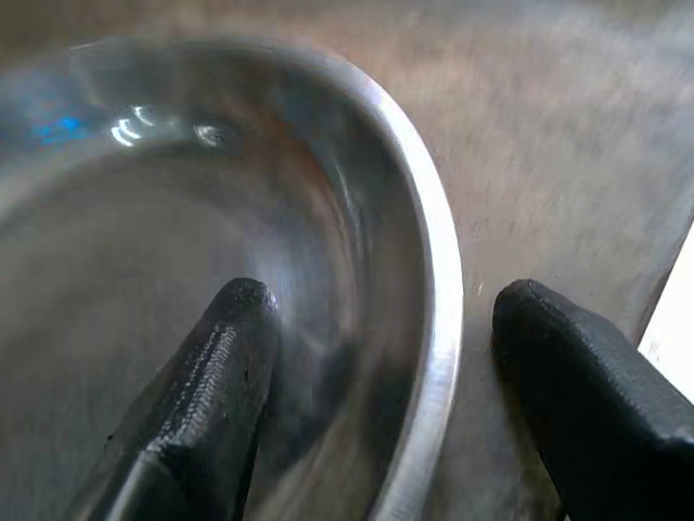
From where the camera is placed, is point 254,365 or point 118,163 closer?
point 254,365

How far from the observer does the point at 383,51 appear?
0.600 feet

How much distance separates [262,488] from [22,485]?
5.9 centimetres

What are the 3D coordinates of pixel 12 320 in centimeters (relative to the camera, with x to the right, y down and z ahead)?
(-9.9, 2.0, 12.8)

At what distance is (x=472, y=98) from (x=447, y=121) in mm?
15

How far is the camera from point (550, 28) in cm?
17.3

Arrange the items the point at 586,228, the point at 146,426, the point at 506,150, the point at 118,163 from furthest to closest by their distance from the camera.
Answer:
the point at 118,163, the point at 506,150, the point at 586,228, the point at 146,426

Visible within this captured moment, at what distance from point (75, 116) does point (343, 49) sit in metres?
0.108

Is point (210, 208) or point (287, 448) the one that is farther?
point (210, 208)

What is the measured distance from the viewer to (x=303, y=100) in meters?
0.133

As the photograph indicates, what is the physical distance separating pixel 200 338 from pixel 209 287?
0.053 meters

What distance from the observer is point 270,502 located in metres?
0.086

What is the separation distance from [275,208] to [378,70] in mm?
80

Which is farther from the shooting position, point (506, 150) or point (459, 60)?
point (459, 60)

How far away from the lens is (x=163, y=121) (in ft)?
0.517

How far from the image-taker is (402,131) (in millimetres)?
108

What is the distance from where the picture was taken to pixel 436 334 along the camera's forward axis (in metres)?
0.078

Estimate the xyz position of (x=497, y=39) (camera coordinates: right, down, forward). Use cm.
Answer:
(5.9, -8.4, 17.5)

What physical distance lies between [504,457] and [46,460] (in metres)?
0.103

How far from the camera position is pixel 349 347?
0.100m

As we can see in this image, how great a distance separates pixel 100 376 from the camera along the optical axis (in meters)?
0.113

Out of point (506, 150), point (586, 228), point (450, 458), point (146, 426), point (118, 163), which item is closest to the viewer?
point (146, 426)

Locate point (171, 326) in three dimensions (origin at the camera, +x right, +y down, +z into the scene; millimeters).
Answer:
(-47, 20, 117)
